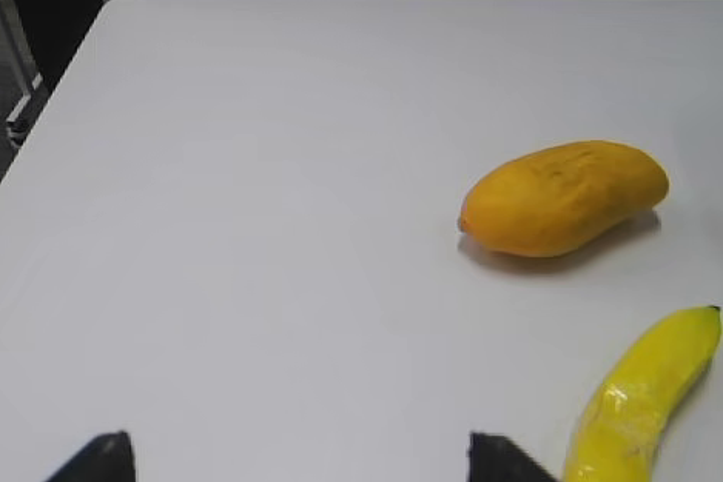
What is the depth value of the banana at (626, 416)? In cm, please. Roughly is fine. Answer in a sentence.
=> The z-distance from the camera to the banana at (626, 416) is 32 cm.
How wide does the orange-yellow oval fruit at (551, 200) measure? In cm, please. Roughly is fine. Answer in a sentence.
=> Measured across, the orange-yellow oval fruit at (551, 200) comes to 6 cm.
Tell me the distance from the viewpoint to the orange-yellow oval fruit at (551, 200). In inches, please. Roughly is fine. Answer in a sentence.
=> The camera is separated from the orange-yellow oval fruit at (551, 200) by 16 in.
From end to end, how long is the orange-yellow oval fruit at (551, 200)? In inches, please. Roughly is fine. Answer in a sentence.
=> A ruler laid along the orange-yellow oval fruit at (551, 200) would read about 4 in.
